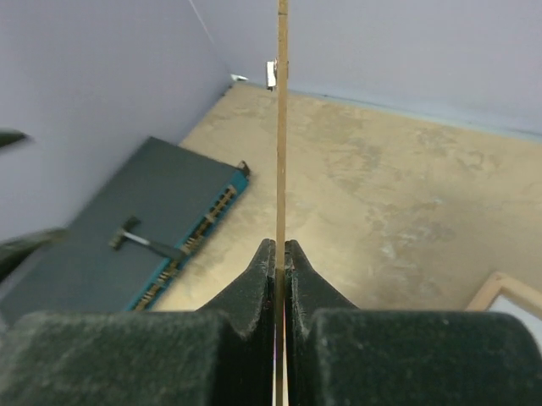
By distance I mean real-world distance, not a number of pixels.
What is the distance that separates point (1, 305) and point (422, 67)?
83.9cm

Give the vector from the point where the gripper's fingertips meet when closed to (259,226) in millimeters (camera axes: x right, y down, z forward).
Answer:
(-22, 21, 461)

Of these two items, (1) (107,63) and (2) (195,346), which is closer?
(2) (195,346)

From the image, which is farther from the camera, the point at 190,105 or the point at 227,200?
the point at 190,105

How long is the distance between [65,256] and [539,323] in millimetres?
741

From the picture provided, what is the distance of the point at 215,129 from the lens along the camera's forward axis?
2.671ft

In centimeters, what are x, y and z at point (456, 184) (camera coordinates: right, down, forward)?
(26.4, -2.6, 51.3)

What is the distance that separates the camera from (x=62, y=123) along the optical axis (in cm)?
69.9

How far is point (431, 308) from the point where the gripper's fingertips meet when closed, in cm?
35.9

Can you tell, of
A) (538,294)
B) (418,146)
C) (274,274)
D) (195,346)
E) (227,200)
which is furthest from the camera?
(227,200)

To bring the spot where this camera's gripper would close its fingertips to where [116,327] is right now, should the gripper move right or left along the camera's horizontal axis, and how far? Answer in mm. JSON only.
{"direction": "left", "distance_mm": 18}

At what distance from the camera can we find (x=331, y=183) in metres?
0.602

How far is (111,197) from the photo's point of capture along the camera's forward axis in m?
0.739

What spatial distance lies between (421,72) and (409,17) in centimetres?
9.0

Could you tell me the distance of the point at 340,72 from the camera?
26.68 inches

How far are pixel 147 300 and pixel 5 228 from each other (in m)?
0.329

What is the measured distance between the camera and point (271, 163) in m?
0.684

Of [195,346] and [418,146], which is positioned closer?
[195,346]

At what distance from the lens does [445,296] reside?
0.435m

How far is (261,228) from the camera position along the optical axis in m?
0.606

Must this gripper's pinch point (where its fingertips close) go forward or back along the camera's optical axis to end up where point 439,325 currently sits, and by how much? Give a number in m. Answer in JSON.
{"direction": "back", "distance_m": 0.117}

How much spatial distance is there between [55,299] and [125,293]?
15.6 centimetres

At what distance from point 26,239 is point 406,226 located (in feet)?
1.433

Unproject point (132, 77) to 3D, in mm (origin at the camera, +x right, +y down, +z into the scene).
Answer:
(-284, -258, 766)

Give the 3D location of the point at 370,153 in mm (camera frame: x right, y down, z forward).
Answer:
(166, -82, 607)

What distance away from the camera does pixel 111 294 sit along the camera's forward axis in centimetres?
59.3

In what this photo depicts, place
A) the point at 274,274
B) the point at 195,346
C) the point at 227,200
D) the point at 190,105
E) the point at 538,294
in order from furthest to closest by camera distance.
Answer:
the point at 190,105 → the point at 227,200 → the point at 538,294 → the point at 274,274 → the point at 195,346
